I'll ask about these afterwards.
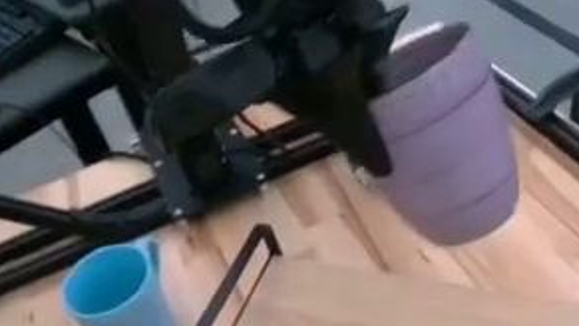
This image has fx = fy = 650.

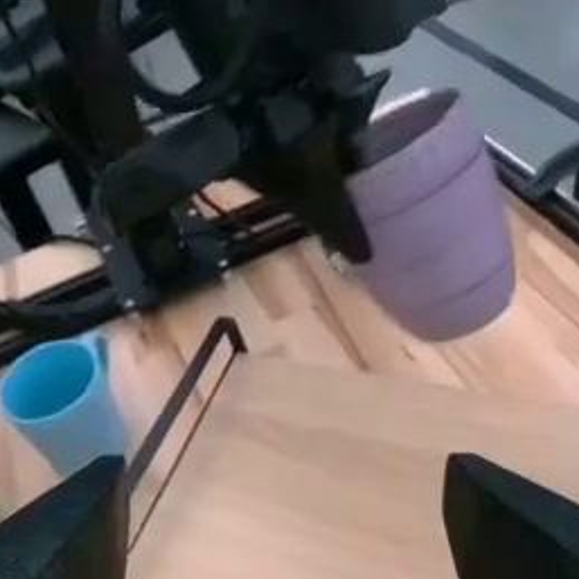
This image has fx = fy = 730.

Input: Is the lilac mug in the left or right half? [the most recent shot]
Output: right
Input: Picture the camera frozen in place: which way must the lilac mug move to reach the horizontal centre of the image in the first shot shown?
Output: left
